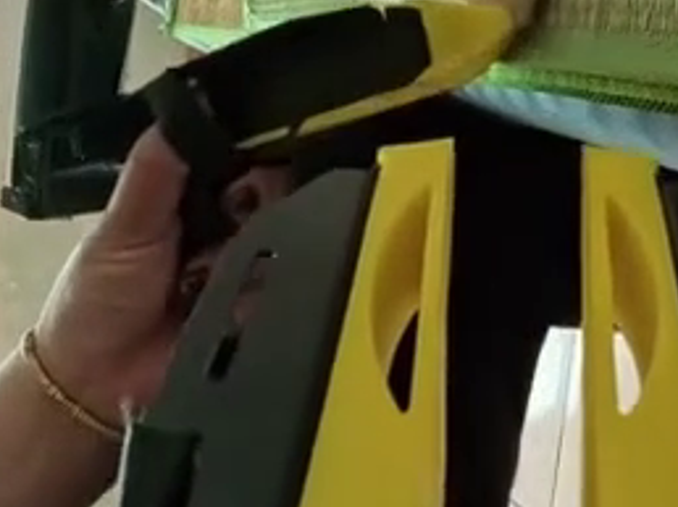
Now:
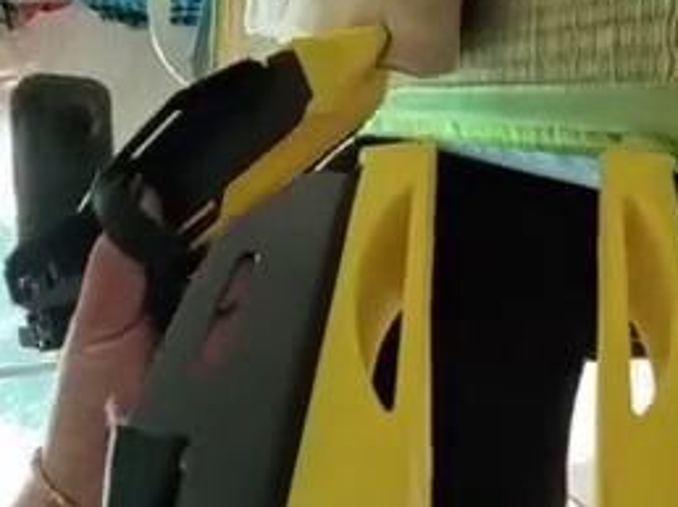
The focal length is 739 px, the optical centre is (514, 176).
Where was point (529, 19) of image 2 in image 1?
out of view
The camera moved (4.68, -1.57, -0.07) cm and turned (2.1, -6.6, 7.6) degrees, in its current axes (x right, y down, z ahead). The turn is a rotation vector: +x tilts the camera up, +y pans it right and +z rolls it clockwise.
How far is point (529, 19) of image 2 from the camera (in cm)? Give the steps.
Same point in image 1: out of view, so can't triangulate
Depth ~ 27.4 cm
